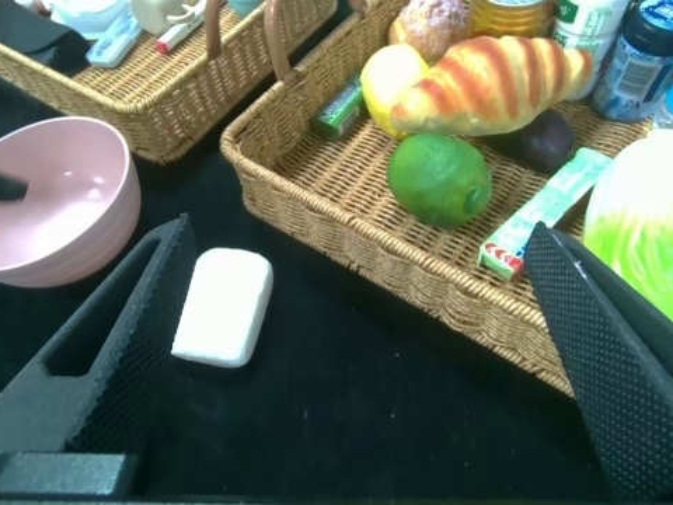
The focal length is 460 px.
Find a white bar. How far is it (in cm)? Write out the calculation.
Location: (225, 305)
Edges: (209, 363), (241, 250)
Size in pixels = √((241 − 209)² + (363 − 250)²) = 117 px
Physical size ≈ 8.6 cm
Distance from the camera = focal length × physical size / size in pixels = 460 × 8.6 / 117 = 33.8 cm
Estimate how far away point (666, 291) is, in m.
0.233
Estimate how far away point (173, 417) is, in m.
0.306
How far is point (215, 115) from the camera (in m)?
0.452
